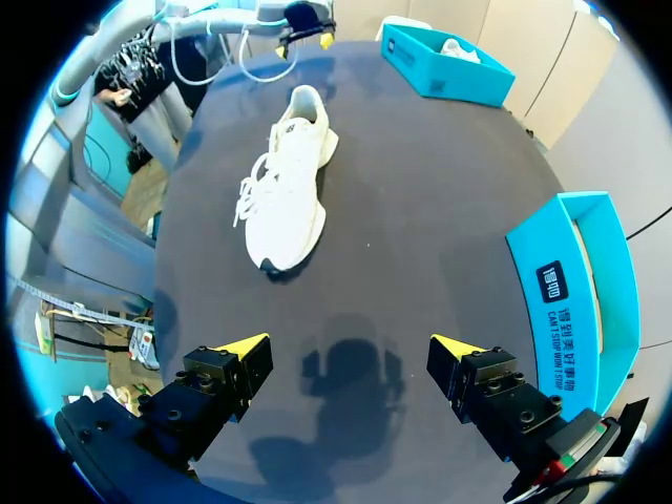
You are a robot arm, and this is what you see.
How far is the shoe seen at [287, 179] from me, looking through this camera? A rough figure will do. 0.27 m.
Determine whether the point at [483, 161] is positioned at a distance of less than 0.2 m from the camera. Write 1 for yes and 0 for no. 0
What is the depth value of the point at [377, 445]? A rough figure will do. 0.22 m.
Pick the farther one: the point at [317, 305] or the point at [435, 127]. The point at [435, 127].
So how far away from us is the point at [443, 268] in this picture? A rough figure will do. 0.30 m.
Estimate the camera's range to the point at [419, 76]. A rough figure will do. 0.40 m.
